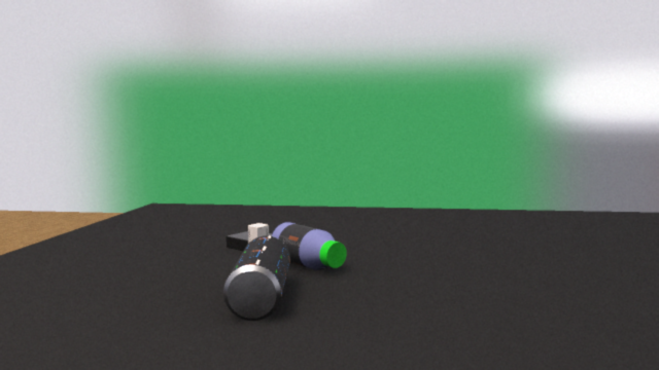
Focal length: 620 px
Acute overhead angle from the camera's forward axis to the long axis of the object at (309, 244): 39 degrees
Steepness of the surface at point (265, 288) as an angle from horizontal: 90 degrees
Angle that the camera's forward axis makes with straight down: 82 degrees
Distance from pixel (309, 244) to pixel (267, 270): 16 cm
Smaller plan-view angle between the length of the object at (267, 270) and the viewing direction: 0 degrees
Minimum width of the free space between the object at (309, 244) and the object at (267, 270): 3 cm
